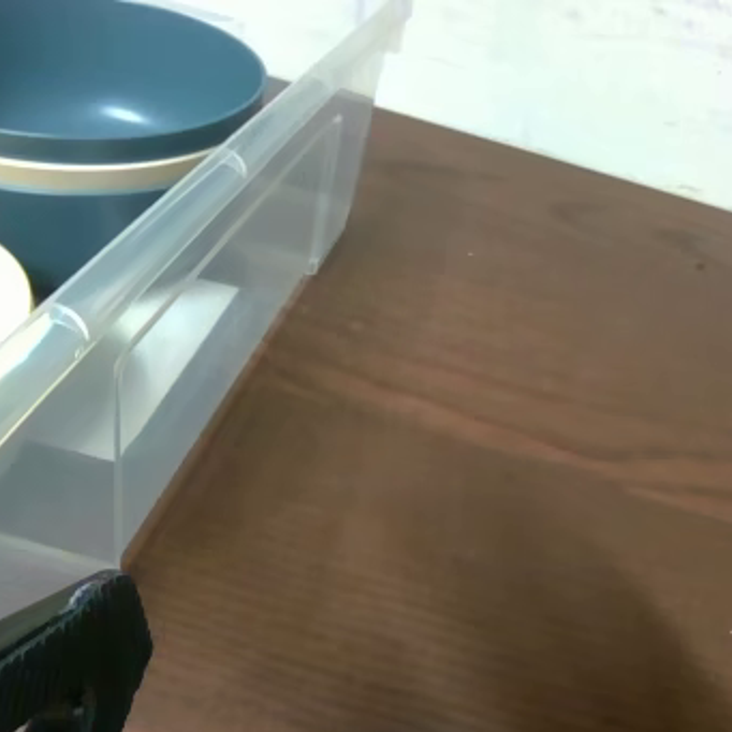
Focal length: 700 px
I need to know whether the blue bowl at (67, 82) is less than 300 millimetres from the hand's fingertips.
no
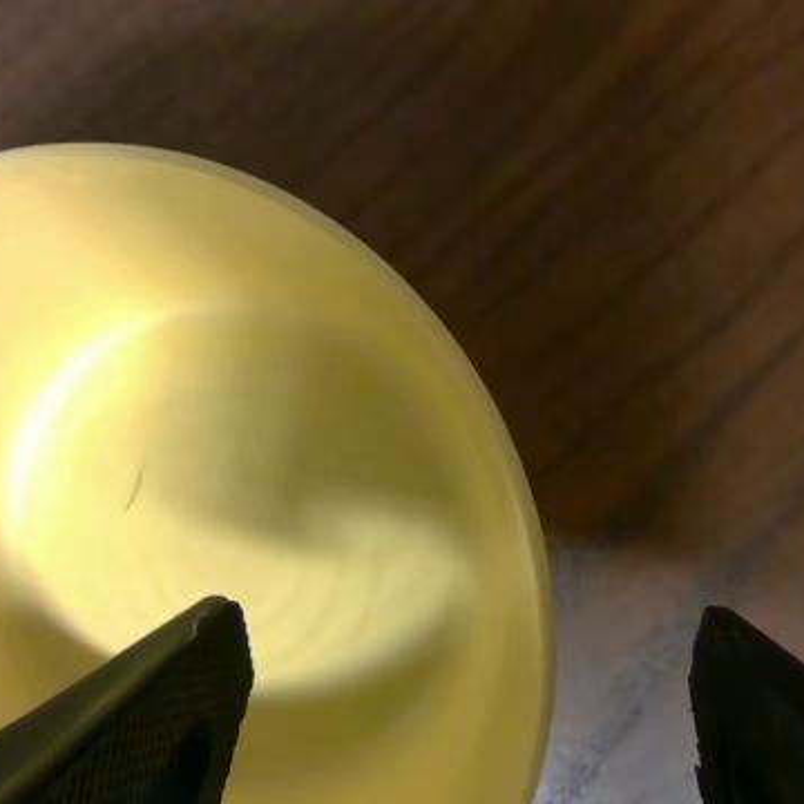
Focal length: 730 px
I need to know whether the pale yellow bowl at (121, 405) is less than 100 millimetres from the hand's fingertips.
yes
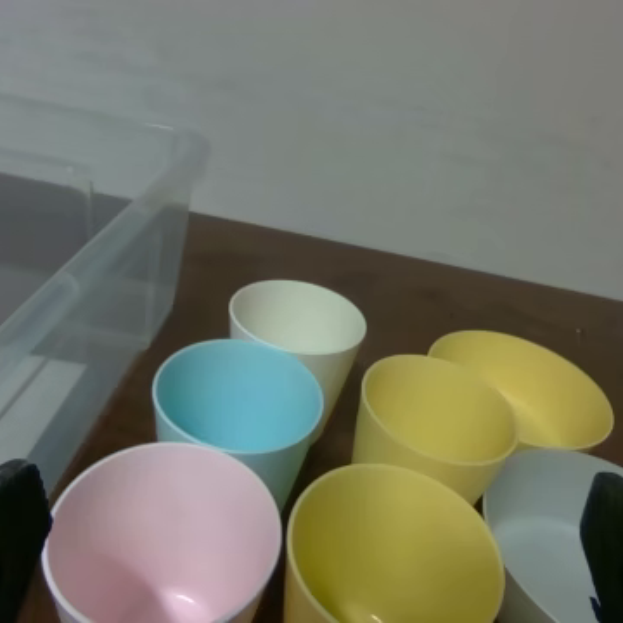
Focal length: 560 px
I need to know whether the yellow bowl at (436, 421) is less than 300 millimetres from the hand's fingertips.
yes
